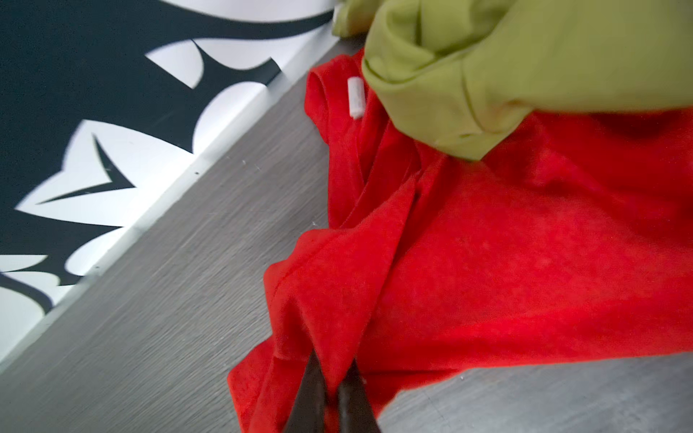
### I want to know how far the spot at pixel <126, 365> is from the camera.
25.0 cm

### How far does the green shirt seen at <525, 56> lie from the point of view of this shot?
6.8 cm

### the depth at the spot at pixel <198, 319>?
22.3 cm

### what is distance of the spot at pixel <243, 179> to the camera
21.6 cm

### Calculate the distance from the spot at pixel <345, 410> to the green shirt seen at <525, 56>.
10.3 cm

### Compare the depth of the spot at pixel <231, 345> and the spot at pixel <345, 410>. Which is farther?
the spot at pixel <231, 345>

